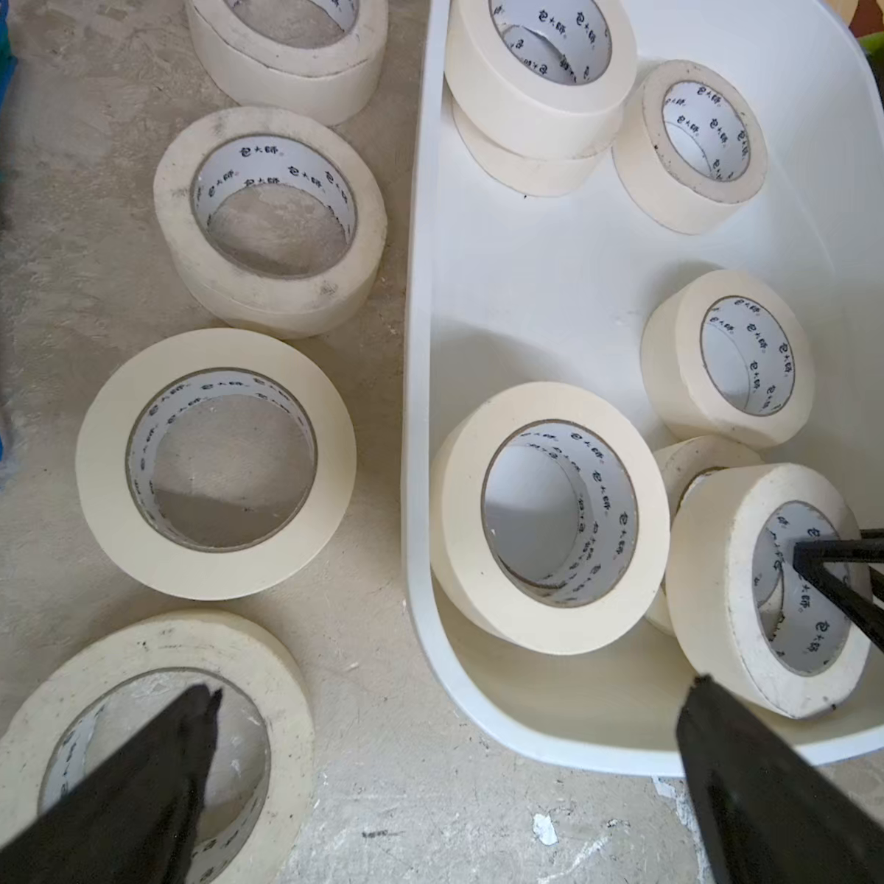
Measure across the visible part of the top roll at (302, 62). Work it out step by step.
True span ≈ 10.4 cm
Edges: (202, 62), (381, 62)
Span in the image = 381 - 202 = 179 px
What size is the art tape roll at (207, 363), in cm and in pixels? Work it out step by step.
True span ≈ 11.5 cm
Edges: (183, 333), (248, 593)
Span in the image = sqrt((248 - 183)^2 + (593 - 333)^2) = 268 px
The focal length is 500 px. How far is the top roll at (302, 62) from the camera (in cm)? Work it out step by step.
Distance from the camera = focal length * true span / span in the image = 500 * 10.4 / 179 = 29.1 cm
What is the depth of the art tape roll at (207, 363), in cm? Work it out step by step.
Distance from the camera = focal length * true span / span in the image = 500 * 11.5 / 268 = 21.5 cm
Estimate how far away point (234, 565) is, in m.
0.218
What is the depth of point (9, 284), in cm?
24.5
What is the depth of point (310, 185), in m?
0.295
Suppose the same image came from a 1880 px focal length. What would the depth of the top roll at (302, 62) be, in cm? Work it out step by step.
Distance from the camera = focal length * true span / span in the image = 1880 * 10.4 / 179 = 109.2 cm
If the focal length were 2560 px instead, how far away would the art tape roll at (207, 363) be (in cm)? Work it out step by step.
Distance from the camera = focal length * true span / span in the image = 2560 * 11.5 / 268 = 109.9 cm
